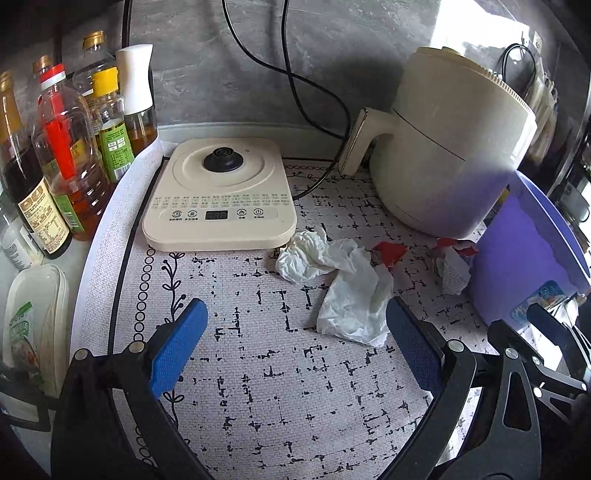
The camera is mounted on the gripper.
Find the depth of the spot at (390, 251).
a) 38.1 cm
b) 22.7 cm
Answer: b)
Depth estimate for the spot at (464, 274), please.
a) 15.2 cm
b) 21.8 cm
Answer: b)
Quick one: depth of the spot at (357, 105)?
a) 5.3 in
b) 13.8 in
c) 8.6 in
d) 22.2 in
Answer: b)
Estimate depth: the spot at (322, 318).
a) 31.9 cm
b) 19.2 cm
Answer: b)
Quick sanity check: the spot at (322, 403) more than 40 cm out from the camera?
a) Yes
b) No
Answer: b)
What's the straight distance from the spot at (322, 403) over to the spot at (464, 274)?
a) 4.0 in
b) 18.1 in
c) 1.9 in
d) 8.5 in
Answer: d)
